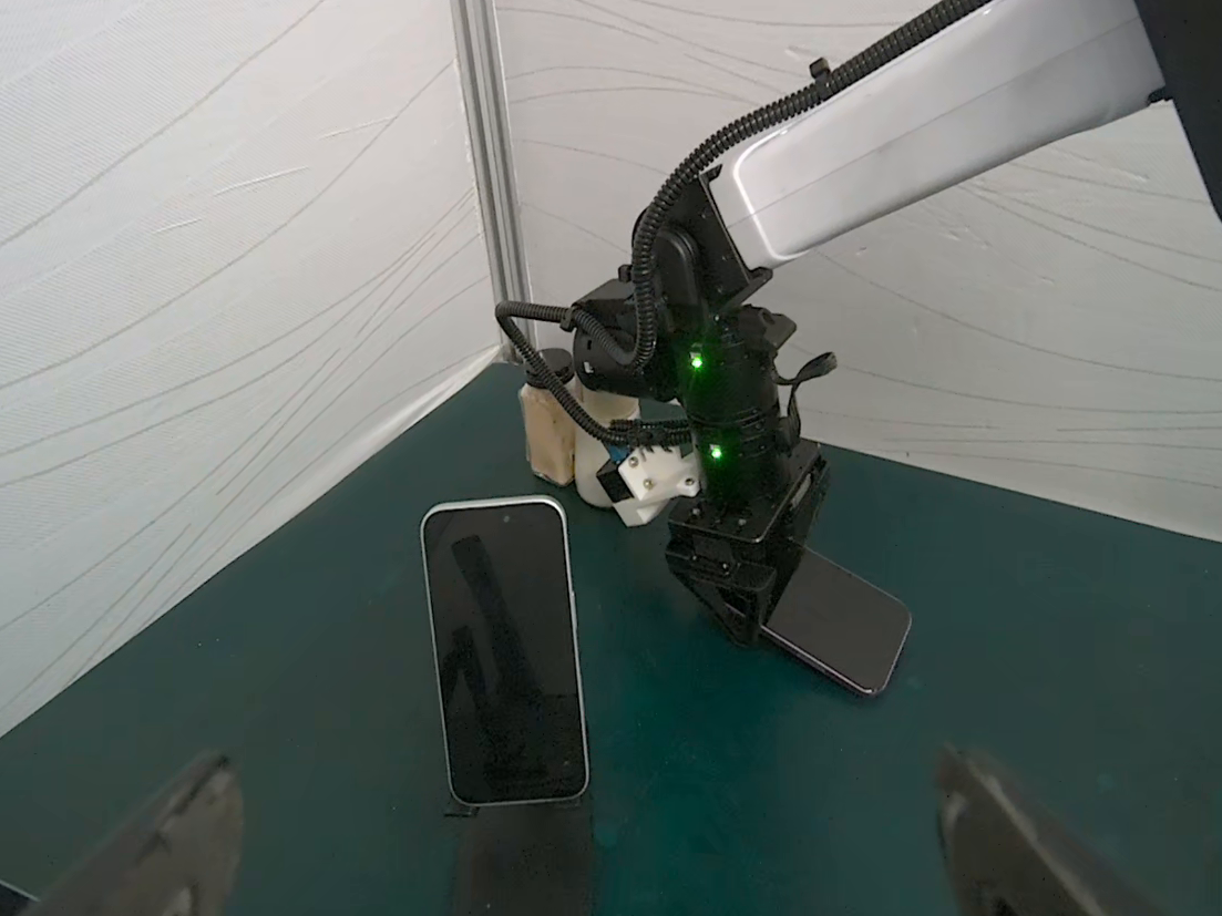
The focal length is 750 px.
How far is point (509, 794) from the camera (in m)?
0.377
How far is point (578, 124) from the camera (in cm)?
74.3
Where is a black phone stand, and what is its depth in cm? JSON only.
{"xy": [527, 846], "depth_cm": 39.7}
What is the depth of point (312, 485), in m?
0.689
